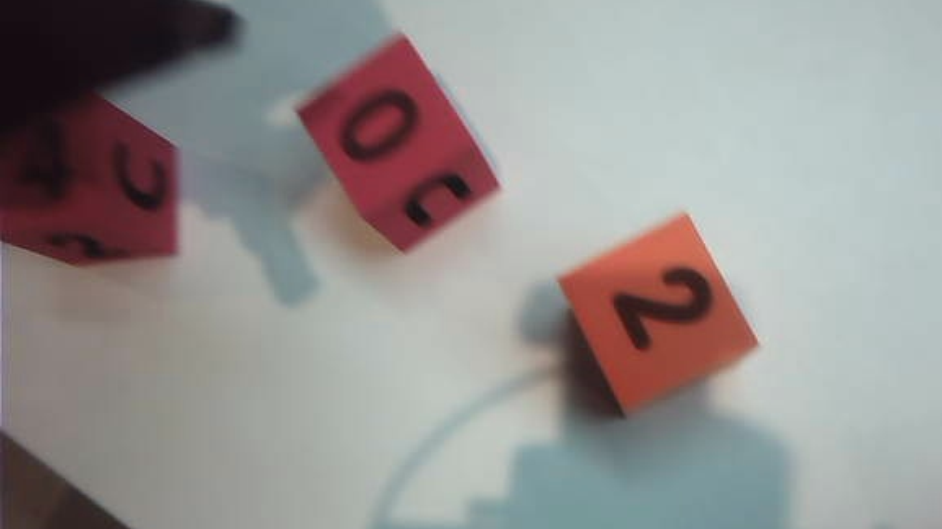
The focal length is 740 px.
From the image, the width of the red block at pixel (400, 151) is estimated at 49 mm.
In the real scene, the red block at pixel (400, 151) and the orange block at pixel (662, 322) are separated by 114 mm, point to point.
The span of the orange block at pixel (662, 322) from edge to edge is 49 mm.
